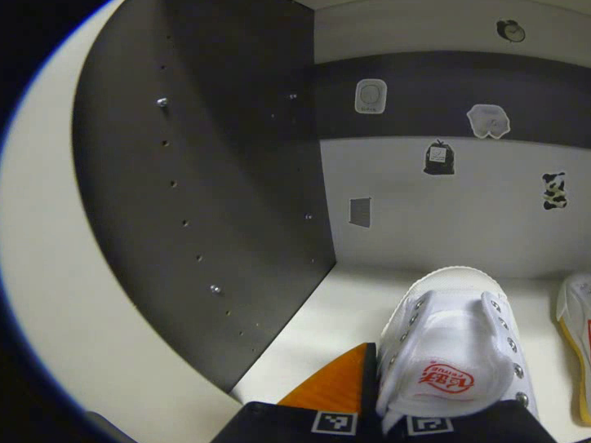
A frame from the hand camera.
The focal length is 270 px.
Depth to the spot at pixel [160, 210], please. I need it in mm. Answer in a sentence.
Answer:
The spot at pixel [160, 210] is at a depth of 152 mm.
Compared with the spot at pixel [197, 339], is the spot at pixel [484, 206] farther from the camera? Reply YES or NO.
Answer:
YES
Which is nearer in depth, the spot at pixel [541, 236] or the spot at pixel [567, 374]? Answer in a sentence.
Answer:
In this photo, of the spot at pixel [541, 236] and the spot at pixel [567, 374], the one closer to the camera is the spot at pixel [567, 374].
